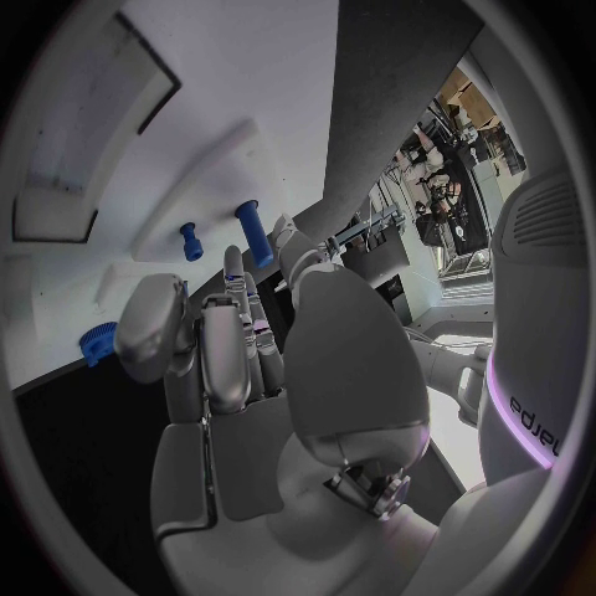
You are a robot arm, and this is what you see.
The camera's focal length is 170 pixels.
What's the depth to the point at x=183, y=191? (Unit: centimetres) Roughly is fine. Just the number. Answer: 8
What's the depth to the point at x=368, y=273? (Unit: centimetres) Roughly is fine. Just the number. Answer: 130
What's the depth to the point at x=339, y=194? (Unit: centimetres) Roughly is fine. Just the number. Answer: 26
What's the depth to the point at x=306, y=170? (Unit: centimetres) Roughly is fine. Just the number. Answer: 14
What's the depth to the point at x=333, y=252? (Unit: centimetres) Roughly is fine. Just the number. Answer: 123
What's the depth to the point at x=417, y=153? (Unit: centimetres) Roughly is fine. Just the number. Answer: 153
